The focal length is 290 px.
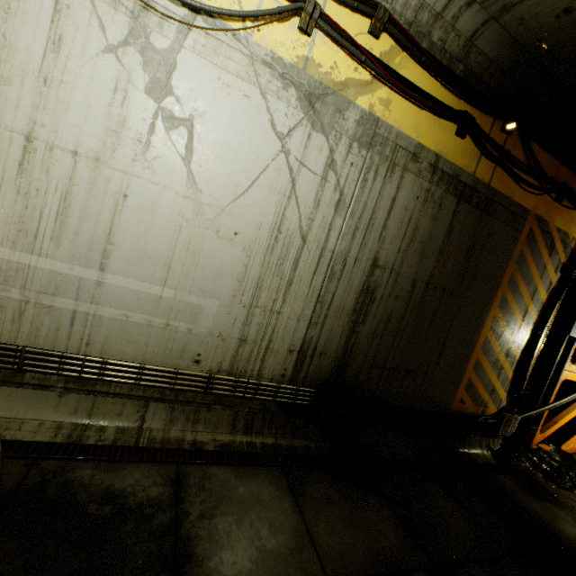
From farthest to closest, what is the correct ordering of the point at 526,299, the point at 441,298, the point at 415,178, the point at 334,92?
the point at 526,299, the point at 441,298, the point at 415,178, the point at 334,92

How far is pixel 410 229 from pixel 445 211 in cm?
77

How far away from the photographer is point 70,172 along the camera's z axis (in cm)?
327

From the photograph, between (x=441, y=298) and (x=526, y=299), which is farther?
(x=526, y=299)

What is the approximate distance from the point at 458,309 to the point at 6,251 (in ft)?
23.1

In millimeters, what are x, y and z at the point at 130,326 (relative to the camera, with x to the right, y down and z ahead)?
(-2088, 506, 3807)

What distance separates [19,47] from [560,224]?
364 inches

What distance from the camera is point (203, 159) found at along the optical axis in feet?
12.1

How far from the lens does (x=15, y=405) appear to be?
3.51 meters

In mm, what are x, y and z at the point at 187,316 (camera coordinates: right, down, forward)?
(-1402, 396, 4023)

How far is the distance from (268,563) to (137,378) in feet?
8.62

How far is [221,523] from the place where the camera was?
3123 millimetres

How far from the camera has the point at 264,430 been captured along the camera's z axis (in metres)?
4.70

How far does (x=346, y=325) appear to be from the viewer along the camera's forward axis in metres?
4.92

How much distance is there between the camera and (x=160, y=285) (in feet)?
12.6

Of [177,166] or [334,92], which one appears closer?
[177,166]

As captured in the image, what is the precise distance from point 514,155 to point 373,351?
177 inches

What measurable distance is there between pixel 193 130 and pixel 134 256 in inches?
68.8

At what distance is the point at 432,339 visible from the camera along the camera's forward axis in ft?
18.5

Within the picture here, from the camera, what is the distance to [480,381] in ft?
20.9

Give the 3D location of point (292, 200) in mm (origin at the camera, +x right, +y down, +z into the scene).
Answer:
(59, -1271, 4172)

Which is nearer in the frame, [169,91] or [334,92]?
[169,91]

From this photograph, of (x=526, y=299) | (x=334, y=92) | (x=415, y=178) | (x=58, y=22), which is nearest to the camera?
(x=58, y=22)
